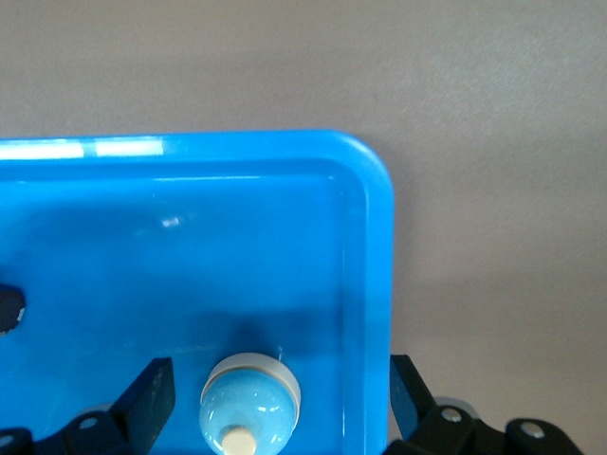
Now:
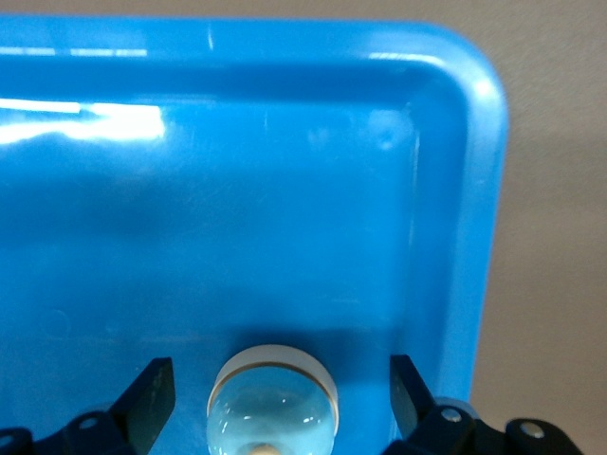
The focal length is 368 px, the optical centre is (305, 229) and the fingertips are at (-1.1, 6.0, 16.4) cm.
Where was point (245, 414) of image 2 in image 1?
[225, 405]
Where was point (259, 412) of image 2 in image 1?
[236, 403]
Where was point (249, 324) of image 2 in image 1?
[229, 338]
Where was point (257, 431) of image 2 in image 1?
[234, 417]
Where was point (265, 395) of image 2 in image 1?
[239, 390]
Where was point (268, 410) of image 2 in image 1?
[242, 402]
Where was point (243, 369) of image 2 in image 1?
[224, 372]
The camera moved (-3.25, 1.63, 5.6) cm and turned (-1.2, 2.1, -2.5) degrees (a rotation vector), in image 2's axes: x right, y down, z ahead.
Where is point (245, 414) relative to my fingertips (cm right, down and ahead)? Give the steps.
In image 1: (225, 405)
Lens distortion: small
With the camera's turn undone = (225, 405) rotated by (1.2, -2.1, 2.5) degrees = (204, 393)
Parallax in x = 204 - 245 = -41 px
Pixels from centre = 204 - 305 = -101 px
Depth = (focal length × move right - pixels from centre × move ahead) / parallax = (368 × (-3.25) - (-101) × 5.6) / (-41) = (-1196 - (-565.6)) / (-41) = -630.4 / (-41) = 15.4 cm
Right of the camera = (x - centre x) × depth / focal length = (245 - 305) × 15.4 / 368 = -2.5 cm
Down from the camera = (y - centre y) × depth / focal length = (414 - 229) × 15.4 / 368 = 7.7 cm
From the fingertips = (right, down, depth) - fingertips = (-2.5, 7.7, 15.4) - (-1.1, 6.0, 16.4) = (-1.4, 1.7, -1.0) cm
Between the fingers? maybe
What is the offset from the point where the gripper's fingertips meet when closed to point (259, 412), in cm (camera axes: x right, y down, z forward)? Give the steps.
In image 1: (236, 403)
Lens distortion: small
With the camera's turn undone = (236, 403) rotated by (1.2, -2.1, 2.5) degrees = (215, 392)
Parallax in x = 215 - 259 = -44 px
Pixels from centre = 215 - 305 = -90 px
Depth = (focal length × move right - pixels from centre × move ahead) / parallax = (368 × (-3.25) - (-90) × 5.6) / (-44) = (-1196 - (-504)) / (-44) = -692 / (-44) = 15.7 cm
Right of the camera = (x - centre x) × depth / focal length = (259 - 305) × 15.7 / 368 = -2.0 cm
Down from the camera = (y - centre y) × depth / focal length = (412 - 229) × 15.7 / 368 = 7.8 cm
From the fingertips = (right, down, depth) - fingertips = (-2.0, 7.8, 15.7) - (-1.1, 6.0, 16.4) = (-0.9, 1.8, -0.7) cm
Between the fingers? no
